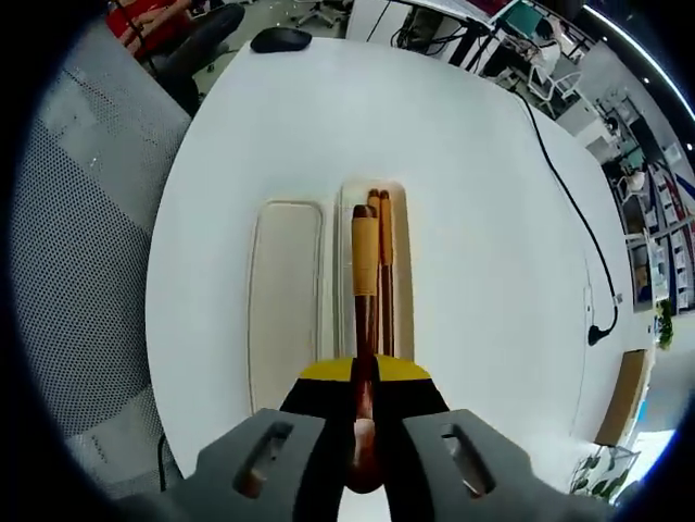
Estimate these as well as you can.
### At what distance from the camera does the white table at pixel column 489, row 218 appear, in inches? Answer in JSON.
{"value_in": 8.6}

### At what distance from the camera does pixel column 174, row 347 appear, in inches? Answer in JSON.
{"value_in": 5.1}

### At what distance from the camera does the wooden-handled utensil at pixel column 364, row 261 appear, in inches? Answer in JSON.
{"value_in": 5.0}

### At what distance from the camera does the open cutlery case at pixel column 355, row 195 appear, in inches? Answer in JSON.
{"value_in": 7.3}

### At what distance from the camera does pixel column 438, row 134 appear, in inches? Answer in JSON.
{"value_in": 9.3}

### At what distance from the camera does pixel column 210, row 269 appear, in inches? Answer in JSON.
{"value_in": 6.0}

